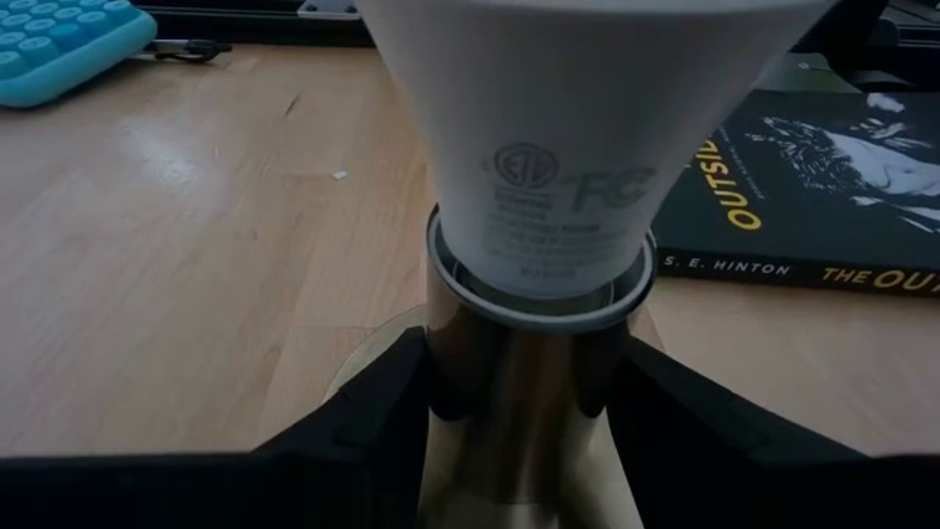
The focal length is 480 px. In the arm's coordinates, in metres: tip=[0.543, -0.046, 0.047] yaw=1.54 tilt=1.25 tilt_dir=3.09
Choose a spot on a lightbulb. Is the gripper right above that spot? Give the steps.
Lightbulb: at (566, 134)
Where the gripper would land: (497, 459)
Offset right in the picture ~ -0.004 m
Offset up in the picture ~ -0.027 m, ignoring height (the point only appears above the landing spot because of the viewpoint)
Picture right, in the arm's axes = (cos(yaw), sin(yaw)) = (cos(1.54), sin(1.54)) = (0.031, 1.000)
Picture up, in the arm's axes = (-sin(yaw), cos(yaw)) = (-1.000, 0.031)
Move = offset right * picture right + offset up * picture up = -0.004 * (0.031, 1.000) + (-0.027) * (-1.000, 0.031) = (0.027, -0.005) m
New position = tip + move = (0.543, -0.046) + (0.027, -0.005) = (0.570, -0.051) m
Length of the move = sqrt(0.027**2 + (-0.005)**2) = 0.027 m
Lined up (within 0.02 m)? 0.027 >= 0.02, so no
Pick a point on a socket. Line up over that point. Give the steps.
Socket: at (522, 428)
Where the gripper would land: (497, 459)
Offset right in the picture ~ -0.001 m
Offset up in the picture ~ -0.023 m, ignoring height (the point only appears above the landing spot because of the viewpoint)
Picture right, in the arm's axes = (cos(yaw), sin(yaw)) = (cos(1.54), sin(1.54)) = (0.031, 1.000)
Picture up, in the arm's axes = (-sin(yaw), cos(yaw)) = (-1.000, 0.031)
Move = offset right * picture right + offset up * picture up = -0.001 * (0.031, 1.000) + (-0.023) * (-1.000, 0.031) = (0.023, -0.002) m
New position = tip + move = (0.543, -0.046) + (0.023, -0.002) = (0.566, -0.048) m
Length of the move = sqrt(0.023**2 + (-0.002)**2) = 0.023 m
Lined up before moving (within 0.02 m)? 0.023 >= 0.02, so no
